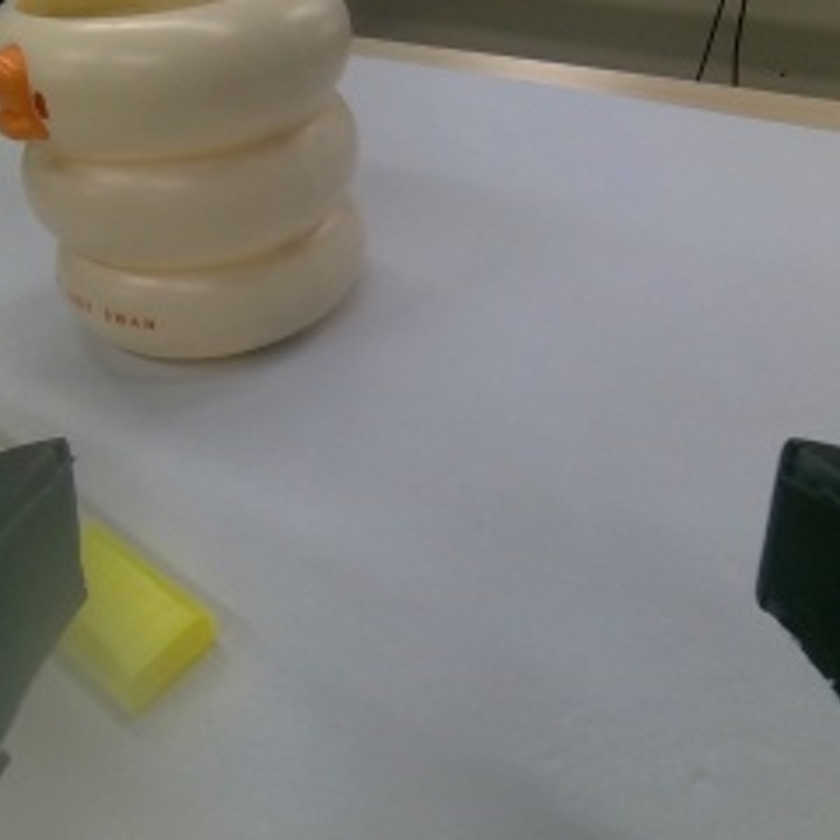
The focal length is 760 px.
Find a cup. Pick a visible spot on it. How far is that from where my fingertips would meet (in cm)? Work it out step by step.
Where the fingertips would meet: pixel (409, 463), depth ≈ 11.2 cm
Cup: pixel (194, 166), depth ≈ 19.6 cm
Ahead = object depth - fingertip depth = 19.6 - 11.2 = 8.4 cm
Right of the fingertips ≈ -4.9 cm
Down from the fingertips ≈ -7.2 cm
Distance = √(ahead² + right² + down²) = √(8.4² + (-4.9)² + (-7.2)²) = 12.1 cm
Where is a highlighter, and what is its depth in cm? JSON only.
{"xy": [106, 607], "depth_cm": 15.4}
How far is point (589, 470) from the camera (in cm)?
19.2
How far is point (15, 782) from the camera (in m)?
0.142
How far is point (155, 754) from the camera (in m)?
0.144
